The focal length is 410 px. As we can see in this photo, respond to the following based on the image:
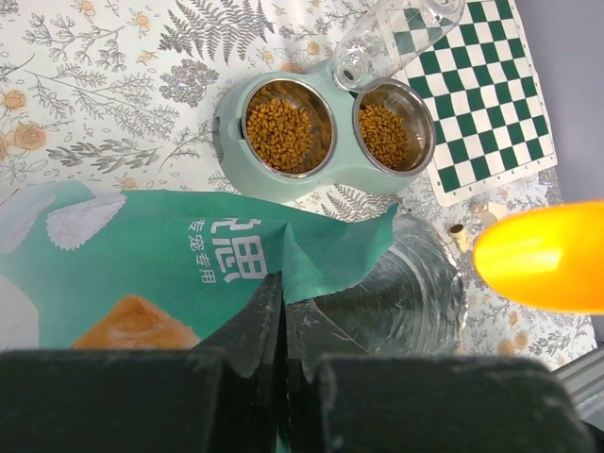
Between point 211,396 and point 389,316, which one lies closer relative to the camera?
point 211,396

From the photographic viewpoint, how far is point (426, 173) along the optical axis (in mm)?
621

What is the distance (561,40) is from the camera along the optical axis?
750 millimetres

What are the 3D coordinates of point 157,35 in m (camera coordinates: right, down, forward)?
(-0.170, -0.224, 0.470)

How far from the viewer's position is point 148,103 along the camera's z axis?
1.495ft

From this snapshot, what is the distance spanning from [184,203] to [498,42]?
755 millimetres

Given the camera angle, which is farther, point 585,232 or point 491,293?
point 491,293

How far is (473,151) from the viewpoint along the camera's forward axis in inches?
26.43

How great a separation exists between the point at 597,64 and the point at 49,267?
86.6 cm

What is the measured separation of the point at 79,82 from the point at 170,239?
0.357m

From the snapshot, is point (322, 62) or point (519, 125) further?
point (519, 125)

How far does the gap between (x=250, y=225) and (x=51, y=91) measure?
0.380 meters

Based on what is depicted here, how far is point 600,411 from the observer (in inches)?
28.66

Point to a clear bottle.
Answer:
(396, 28)

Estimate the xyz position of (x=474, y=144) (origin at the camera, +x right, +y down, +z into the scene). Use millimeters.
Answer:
(282, -134, 674)

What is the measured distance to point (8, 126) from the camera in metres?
0.393

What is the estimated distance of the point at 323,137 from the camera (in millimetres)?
504

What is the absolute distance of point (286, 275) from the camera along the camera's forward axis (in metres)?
0.130
